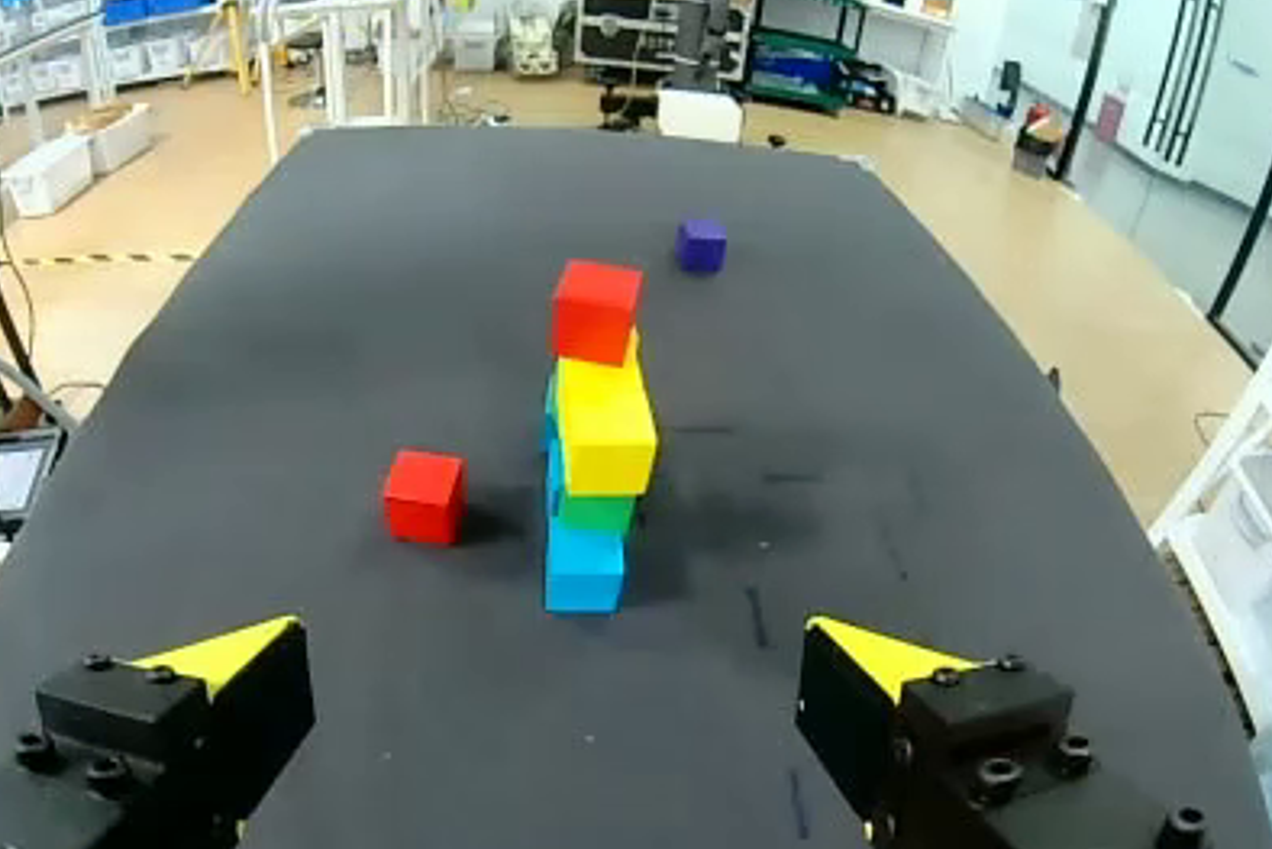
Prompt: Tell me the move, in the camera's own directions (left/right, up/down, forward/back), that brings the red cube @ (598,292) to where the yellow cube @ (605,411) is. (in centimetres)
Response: right 0.2, down 4.6, back 0.9

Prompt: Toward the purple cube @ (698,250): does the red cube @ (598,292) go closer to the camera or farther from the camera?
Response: farther

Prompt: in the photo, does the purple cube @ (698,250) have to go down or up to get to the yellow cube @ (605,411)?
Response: down

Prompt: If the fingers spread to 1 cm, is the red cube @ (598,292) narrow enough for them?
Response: No.

